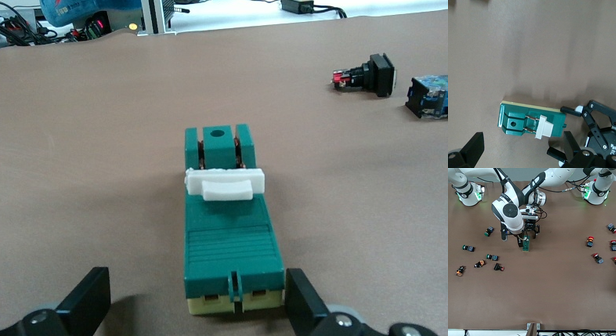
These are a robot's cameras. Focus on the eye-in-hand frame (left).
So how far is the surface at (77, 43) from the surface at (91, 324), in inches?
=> 25.4in
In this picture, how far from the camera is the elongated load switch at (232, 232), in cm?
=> 14.5cm
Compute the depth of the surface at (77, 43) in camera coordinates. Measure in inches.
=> 24.6in
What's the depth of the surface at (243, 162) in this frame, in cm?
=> 17.9cm
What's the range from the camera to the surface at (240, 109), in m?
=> 0.325m
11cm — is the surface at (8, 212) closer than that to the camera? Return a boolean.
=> false
